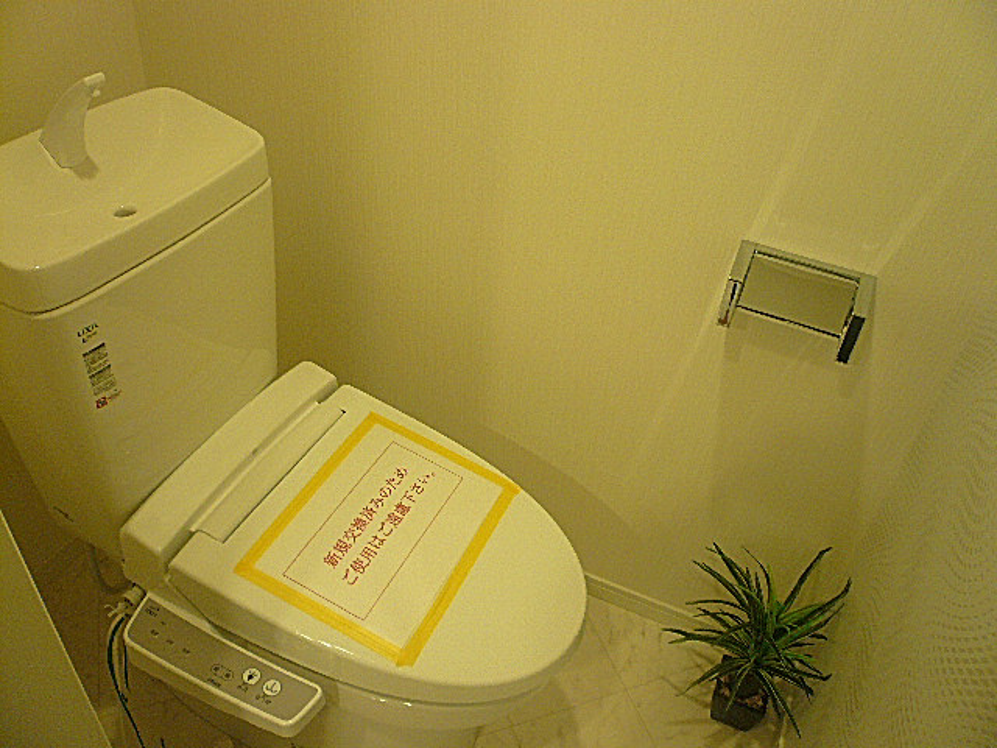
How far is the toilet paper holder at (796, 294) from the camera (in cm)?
97.2
